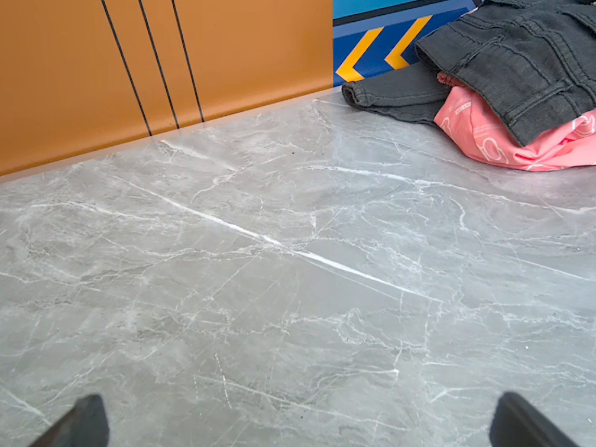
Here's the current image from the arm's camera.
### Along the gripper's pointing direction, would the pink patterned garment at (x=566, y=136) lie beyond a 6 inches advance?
Yep.

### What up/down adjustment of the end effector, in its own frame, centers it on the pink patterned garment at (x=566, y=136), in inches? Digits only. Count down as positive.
+1.5

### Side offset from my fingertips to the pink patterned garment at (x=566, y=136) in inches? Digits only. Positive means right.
+9.8

